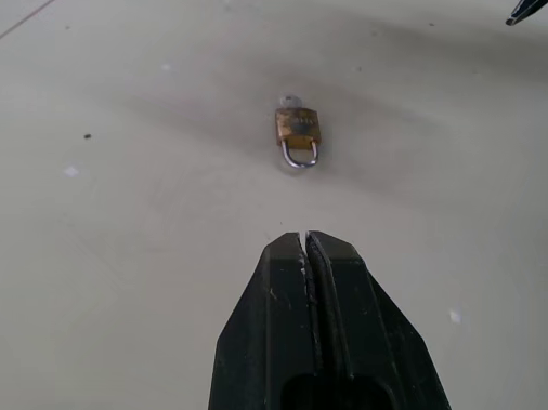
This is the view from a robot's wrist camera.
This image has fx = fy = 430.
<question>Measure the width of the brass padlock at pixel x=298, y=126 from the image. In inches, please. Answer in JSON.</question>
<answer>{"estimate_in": 0.9}</answer>
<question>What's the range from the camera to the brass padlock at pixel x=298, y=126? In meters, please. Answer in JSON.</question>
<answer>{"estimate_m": 0.229}</answer>
